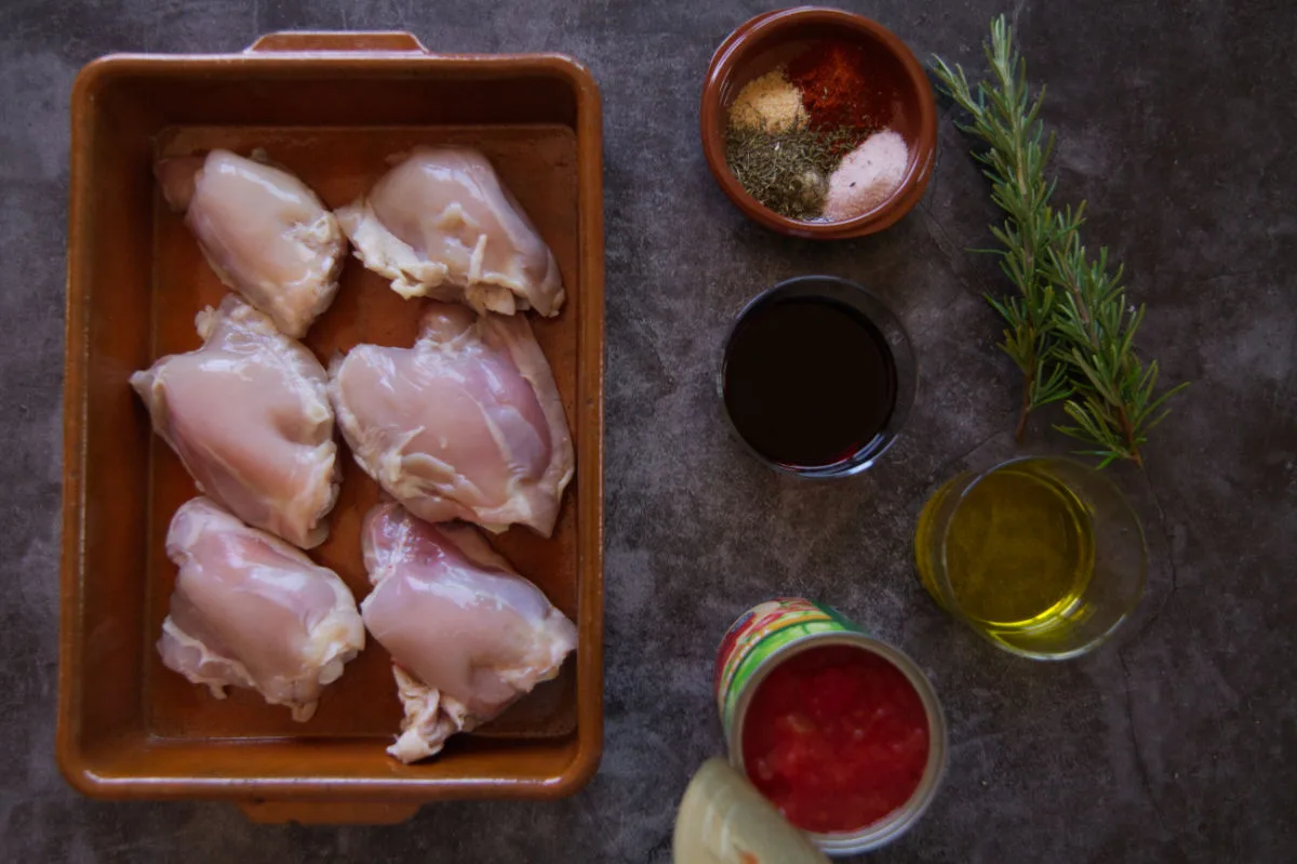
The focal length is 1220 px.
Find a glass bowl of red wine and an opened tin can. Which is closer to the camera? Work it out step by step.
Glass bowl of red wine: at (816, 377), depth ≈ 49.1 cm
Opened tin can: at (789, 641), depth ≈ 42.1 cm
Compare the depths: 42.1 < 49.1
Answer: opened tin can
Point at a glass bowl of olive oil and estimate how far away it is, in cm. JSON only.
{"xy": [1033, 556], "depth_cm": 49.1}
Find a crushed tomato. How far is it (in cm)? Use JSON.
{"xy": [836, 739], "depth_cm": 42.6}
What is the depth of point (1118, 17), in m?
0.524
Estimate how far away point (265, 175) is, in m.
0.486
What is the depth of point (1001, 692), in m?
0.515
